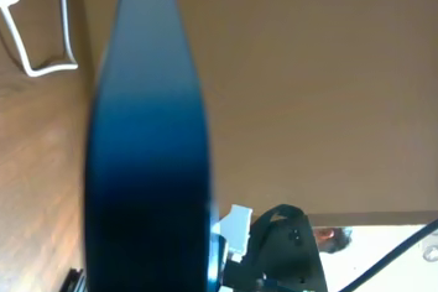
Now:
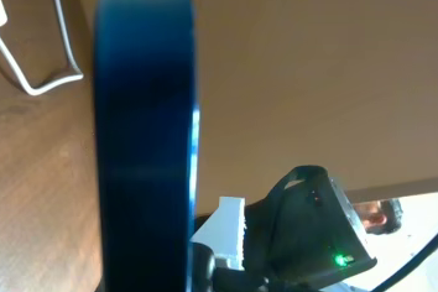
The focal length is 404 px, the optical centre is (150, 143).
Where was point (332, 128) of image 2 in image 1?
[302, 153]
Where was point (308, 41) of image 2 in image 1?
[293, 69]
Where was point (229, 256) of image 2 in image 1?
moved
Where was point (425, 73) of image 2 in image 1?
[392, 115]
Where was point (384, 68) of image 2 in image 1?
[357, 105]
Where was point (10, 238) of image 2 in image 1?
out of view
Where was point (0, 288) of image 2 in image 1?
out of view
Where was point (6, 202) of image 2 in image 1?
out of view
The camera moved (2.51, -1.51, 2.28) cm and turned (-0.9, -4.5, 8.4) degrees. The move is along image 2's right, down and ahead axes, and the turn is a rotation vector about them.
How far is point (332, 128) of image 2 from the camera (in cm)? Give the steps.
Match in image 1: (302, 153)
Lens distortion: small
Corrected for the turn = (302, 153) rotated by (0.9, 4.5, -8.4) degrees = (339, 121)
Shift in x = 339 − 332 = 7 px, too small to triangulate
Depth ≈ 85.5 cm
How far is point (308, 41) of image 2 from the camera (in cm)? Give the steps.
Match in image 1: (293, 69)
Lens distortion: small
Corrected for the turn = (293, 69) rotated by (0.9, 4.5, -8.4) degrees = (317, 37)
Shift in x = 317 − 308 = 9 px, too small to triangulate
Depth ≈ 81.3 cm
